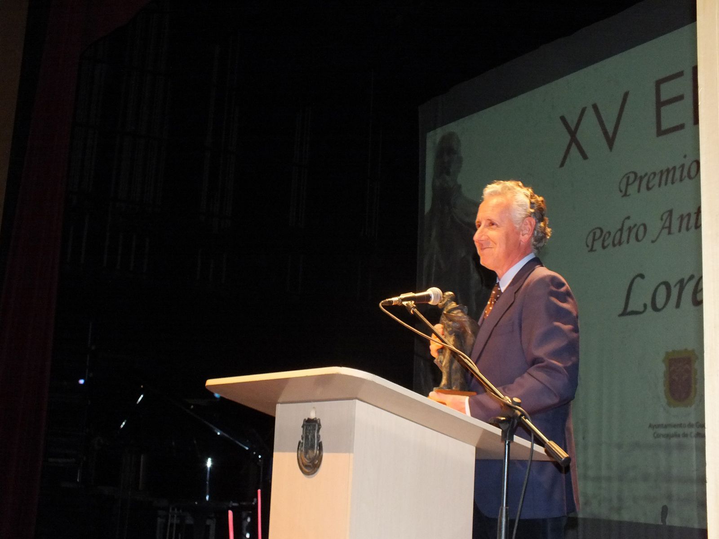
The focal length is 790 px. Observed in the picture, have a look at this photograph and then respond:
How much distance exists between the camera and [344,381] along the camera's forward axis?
4.82 feet

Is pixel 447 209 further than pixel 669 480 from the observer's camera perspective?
Yes

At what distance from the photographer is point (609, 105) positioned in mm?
4117

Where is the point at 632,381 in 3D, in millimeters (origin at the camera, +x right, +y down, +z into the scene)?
(1329, 543, 3832)

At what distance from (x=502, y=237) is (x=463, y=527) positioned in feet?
3.01

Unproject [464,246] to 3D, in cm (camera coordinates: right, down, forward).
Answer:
(66, -15, 498)

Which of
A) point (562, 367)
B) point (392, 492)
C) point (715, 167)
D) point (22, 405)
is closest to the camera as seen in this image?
point (715, 167)

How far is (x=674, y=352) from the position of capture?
11.9 ft

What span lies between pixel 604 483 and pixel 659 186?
1.48 m

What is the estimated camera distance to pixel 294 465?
173 centimetres

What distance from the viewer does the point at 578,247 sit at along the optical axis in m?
4.23

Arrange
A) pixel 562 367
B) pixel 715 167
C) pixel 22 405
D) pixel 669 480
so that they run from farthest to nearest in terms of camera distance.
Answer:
pixel 22 405
pixel 669 480
pixel 562 367
pixel 715 167

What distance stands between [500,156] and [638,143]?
98 cm

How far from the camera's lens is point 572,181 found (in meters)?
4.30

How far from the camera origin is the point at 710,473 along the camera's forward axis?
38.3 inches

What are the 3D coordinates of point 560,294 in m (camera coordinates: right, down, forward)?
(0.53, 0.07, 2.09)

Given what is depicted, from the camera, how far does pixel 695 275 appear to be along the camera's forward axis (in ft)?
11.7

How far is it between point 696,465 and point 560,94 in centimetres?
212

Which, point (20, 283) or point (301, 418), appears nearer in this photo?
point (301, 418)

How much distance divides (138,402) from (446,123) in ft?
8.89

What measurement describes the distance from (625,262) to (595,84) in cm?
100

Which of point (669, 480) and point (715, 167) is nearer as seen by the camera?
point (715, 167)

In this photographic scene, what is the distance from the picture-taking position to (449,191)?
5082 millimetres
